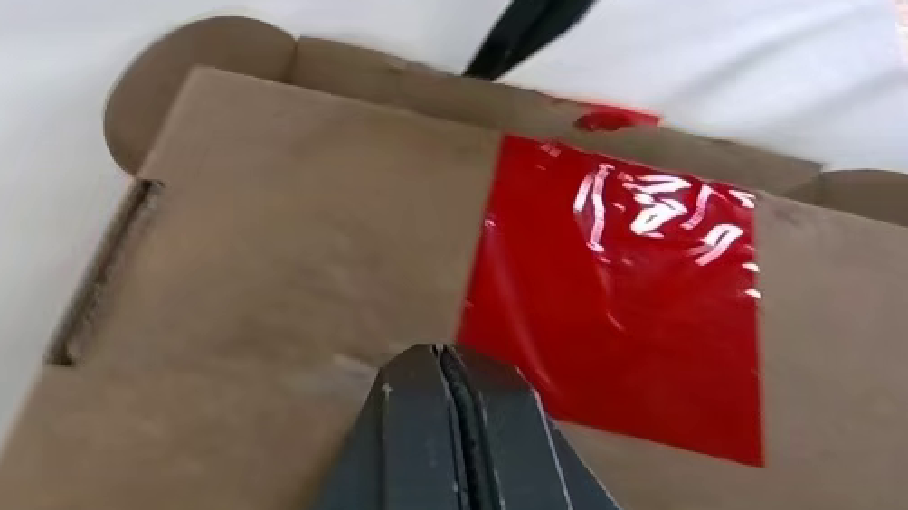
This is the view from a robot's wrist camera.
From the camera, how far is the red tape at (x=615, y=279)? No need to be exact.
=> around 11 cm
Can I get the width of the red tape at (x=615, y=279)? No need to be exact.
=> around 4 cm
